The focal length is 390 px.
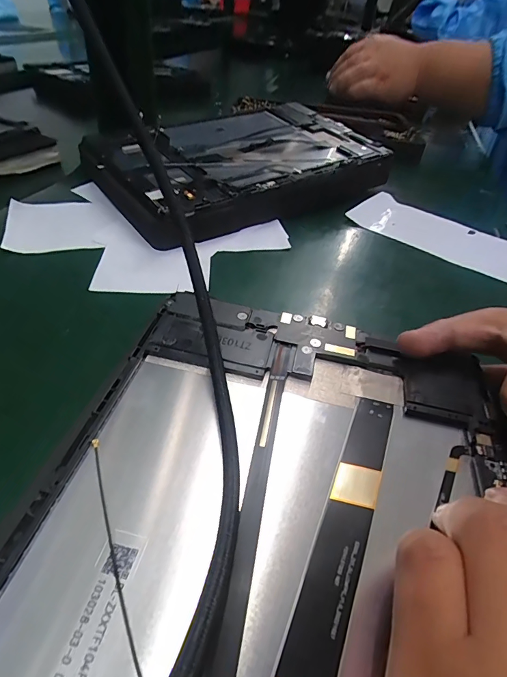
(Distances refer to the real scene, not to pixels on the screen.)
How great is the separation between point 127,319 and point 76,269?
0.061 m

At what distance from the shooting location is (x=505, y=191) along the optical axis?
0.566 metres

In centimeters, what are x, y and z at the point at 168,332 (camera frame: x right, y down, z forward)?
(-3.7, -0.3, 17.1)

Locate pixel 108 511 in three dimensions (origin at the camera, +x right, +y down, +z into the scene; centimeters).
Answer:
(-4.4, 5.2, 11.7)

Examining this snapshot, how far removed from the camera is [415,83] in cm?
49.4

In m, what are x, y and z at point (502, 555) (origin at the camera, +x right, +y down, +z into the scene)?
(0.049, 0.043, 0.077)

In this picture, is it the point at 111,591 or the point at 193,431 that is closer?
the point at 111,591

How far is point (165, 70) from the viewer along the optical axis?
639mm

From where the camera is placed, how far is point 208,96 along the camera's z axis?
2.144 ft

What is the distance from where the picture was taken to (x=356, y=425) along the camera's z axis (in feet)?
0.494

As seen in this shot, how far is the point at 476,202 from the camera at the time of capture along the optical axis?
0.580 m

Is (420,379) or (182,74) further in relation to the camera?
(182,74)

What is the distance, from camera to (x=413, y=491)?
13.2cm

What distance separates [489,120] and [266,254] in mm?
408

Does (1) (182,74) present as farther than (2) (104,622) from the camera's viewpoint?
Yes

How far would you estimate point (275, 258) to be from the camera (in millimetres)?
278

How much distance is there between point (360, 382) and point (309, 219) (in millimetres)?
197

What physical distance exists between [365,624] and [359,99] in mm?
583

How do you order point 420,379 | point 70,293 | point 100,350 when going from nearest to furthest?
point 420,379, point 100,350, point 70,293

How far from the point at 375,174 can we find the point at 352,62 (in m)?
0.208

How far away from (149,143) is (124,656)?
170 mm

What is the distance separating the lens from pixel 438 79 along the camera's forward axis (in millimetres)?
476

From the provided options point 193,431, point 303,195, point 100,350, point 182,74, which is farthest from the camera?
point 182,74
